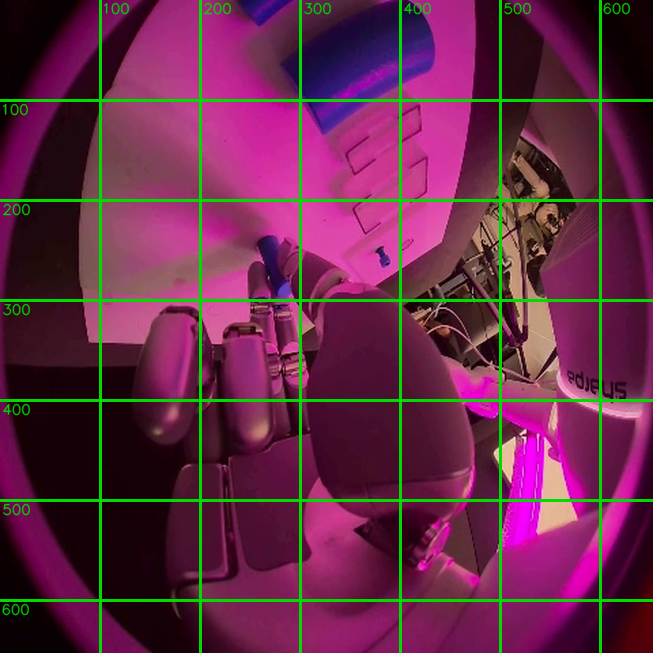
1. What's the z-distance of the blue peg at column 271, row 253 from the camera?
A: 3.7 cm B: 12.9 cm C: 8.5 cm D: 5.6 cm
B
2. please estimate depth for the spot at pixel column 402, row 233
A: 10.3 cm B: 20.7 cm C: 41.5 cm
B
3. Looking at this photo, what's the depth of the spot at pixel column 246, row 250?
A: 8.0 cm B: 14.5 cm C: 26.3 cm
B
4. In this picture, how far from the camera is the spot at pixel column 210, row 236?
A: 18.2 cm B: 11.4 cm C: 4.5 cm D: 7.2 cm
B
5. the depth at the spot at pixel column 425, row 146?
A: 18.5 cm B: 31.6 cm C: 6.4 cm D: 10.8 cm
D
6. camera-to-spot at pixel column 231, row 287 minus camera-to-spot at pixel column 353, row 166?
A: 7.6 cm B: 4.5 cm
A
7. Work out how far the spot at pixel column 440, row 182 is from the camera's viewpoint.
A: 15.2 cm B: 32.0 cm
A
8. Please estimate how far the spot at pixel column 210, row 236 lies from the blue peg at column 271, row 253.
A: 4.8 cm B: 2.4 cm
A
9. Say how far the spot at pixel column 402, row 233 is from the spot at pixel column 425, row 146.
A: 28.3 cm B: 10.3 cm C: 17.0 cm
B
